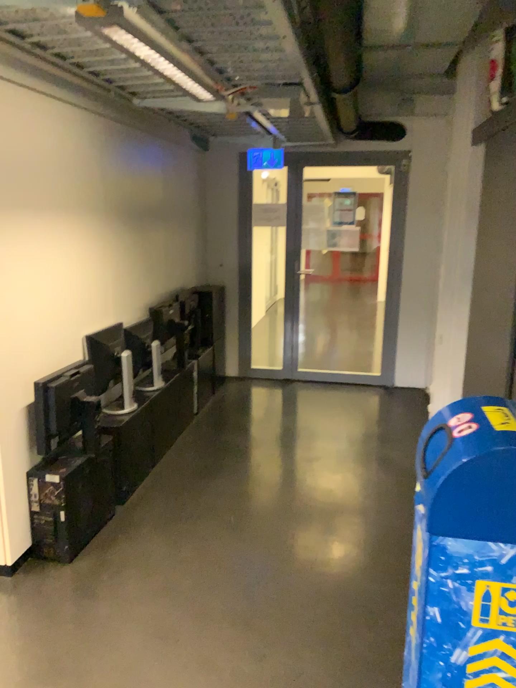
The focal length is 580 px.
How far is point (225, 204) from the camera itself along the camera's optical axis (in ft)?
16.1

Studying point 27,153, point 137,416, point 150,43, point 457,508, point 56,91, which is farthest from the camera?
point 137,416

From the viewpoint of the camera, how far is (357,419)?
4.47m

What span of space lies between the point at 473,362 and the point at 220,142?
2.65 metres

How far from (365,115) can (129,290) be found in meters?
2.23

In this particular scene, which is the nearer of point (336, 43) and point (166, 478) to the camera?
point (336, 43)

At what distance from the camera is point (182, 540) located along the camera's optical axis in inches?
111

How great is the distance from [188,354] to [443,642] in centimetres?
330

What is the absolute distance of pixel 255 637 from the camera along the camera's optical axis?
219 cm

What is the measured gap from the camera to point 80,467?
105 inches

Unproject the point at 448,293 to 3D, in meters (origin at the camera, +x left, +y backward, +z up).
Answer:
(-1.25, -3.75, 0.28)

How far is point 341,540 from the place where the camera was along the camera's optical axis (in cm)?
283

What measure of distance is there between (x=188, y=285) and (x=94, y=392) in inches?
77.4

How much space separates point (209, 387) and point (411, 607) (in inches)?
139

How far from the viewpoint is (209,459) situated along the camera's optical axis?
3719 mm

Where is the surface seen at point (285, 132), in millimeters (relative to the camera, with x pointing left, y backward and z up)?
(-196, -4035, 1436)

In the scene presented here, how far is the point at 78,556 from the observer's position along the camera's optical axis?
2650mm

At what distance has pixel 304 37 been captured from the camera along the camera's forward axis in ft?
6.66

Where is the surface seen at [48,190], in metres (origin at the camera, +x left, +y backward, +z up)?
(0.95, -2.63, 0.66)

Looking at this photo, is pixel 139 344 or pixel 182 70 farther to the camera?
pixel 139 344

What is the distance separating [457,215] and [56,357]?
2542mm

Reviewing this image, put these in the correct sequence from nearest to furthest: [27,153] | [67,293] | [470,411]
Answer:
[470,411], [27,153], [67,293]

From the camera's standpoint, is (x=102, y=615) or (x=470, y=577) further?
(x=102, y=615)
